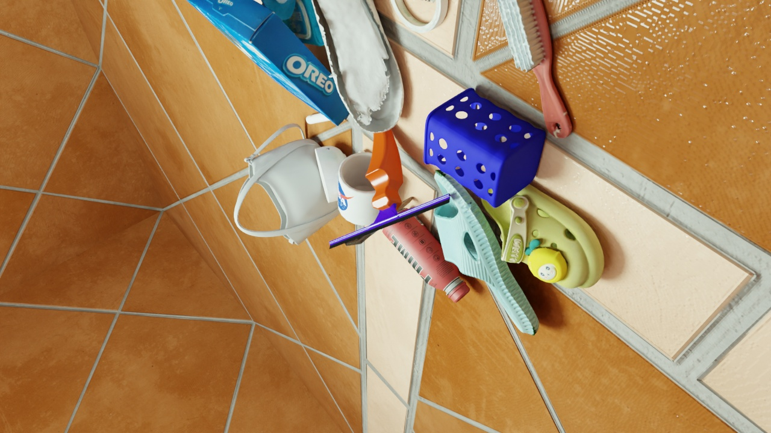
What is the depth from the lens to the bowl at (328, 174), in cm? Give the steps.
Edges: (324, 146), (337, 201)
Actual size parallel to the image plane ≈ 10.6 cm
Size in the image = √((337 − 324)² + (201 − 146)²) = 57 px
Focal length ≈ 550 px
Distance from the camera = focal length × actual size / size in the image = 550 × 10.6 / 57 = 102.3 cm
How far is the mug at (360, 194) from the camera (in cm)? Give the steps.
Edges: (353, 154), (362, 227)
Actual size parallel to the image plane ≈ 12.8 cm
Size in the image = √((362 − 353)² + (227 − 154)²) = 74 px
Distance from the camera = focal length × actual size / size in the image = 550 × 12.8 / 74 = 95.1 cm
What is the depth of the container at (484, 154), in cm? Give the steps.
Edges: (428, 113), (534, 177)
Actual size parallel to the image plane ≈ 14.7 cm
Size in the image = √((534 − 428)² + (177 − 113)²) = 124 px
Distance from the camera = focal length × actual size / size in the image = 550 × 14.7 / 124 = 65.2 cm
